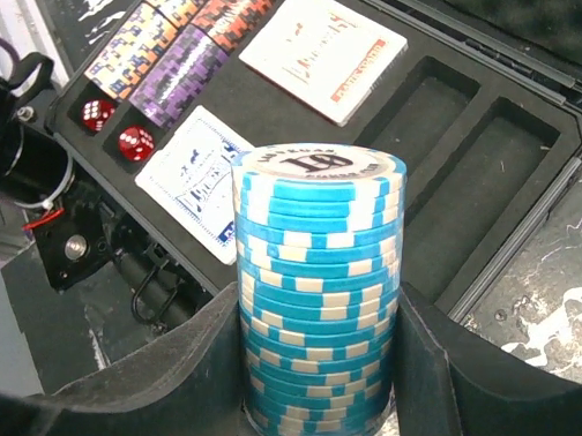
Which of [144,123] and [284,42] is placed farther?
[144,123]

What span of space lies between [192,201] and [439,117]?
0.161 meters

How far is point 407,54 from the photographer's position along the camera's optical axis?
29.8 centimetres

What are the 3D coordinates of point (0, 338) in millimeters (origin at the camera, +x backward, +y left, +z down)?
(-420, 236, 98)

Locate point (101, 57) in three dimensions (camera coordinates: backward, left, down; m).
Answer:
(-0.368, 0.135, -0.115)

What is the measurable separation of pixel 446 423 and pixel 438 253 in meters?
0.213

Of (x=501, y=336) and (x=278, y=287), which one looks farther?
(x=501, y=336)

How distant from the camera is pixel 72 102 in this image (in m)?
0.389

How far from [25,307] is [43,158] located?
12.3 centimetres

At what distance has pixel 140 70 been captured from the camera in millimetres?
370

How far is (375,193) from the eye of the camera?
10.1 cm

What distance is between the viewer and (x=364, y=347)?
0.111 m

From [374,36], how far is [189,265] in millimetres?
179

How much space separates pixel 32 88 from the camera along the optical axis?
1.293ft

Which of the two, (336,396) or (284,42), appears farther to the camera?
(284,42)

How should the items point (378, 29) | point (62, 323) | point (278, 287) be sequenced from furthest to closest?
1. point (62, 323)
2. point (378, 29)
3. point (278, 287)

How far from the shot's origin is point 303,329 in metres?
0.108

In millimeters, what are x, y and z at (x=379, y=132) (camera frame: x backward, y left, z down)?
(-310, -55, -53)

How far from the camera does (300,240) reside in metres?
0.102

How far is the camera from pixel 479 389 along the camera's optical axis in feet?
0.212

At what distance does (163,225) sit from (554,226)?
0.243 m

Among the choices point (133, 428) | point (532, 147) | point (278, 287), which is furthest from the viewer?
point (532, 147)

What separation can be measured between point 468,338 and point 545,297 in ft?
0.730
